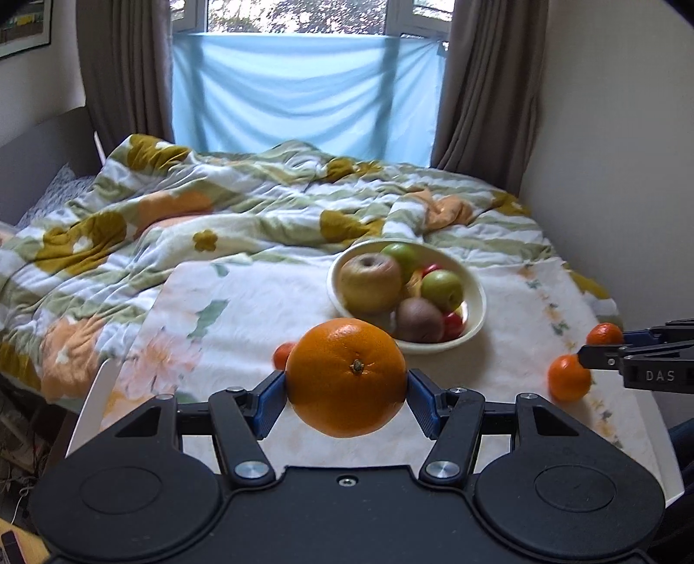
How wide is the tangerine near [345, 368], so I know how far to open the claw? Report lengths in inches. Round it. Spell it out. two inches
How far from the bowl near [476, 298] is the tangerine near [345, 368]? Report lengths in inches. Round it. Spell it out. twelve inches
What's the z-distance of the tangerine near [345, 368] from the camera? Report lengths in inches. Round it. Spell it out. five inches
